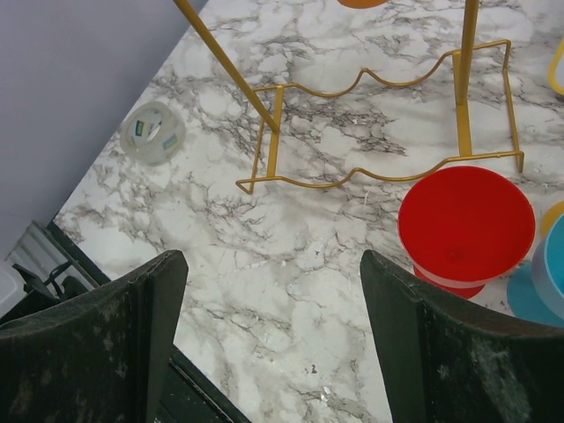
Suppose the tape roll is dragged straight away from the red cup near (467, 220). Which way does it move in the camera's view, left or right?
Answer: left
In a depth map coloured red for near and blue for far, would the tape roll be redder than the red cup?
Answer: no
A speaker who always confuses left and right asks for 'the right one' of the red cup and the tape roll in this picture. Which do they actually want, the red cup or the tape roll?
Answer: the tape roll
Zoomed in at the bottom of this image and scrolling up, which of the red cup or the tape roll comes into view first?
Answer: the red cup
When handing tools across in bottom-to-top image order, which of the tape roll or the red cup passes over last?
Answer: the tape roll
